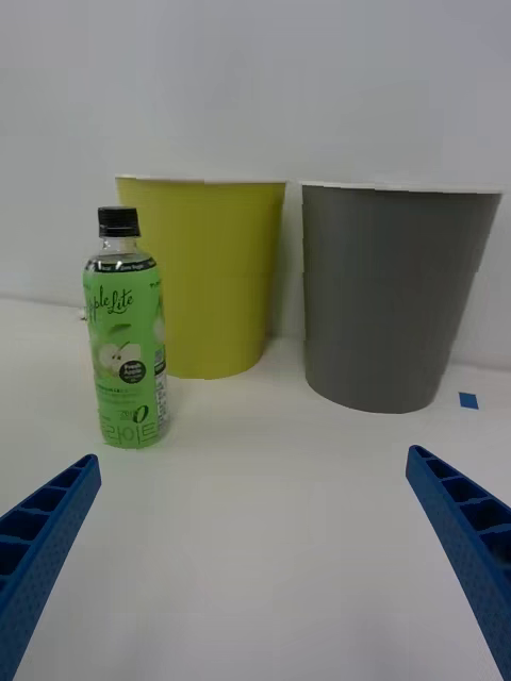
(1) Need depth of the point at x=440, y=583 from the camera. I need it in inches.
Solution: ~10.3 in.
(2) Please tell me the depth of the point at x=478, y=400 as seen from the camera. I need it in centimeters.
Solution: ~48.3 cm.
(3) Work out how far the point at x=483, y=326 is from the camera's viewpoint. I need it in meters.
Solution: ~0.554 m.
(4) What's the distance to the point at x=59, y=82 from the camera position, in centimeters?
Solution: ~60.0 cm.
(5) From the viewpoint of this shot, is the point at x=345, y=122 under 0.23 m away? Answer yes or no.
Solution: No.
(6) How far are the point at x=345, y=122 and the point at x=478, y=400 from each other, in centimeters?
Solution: ~36.9 cm.
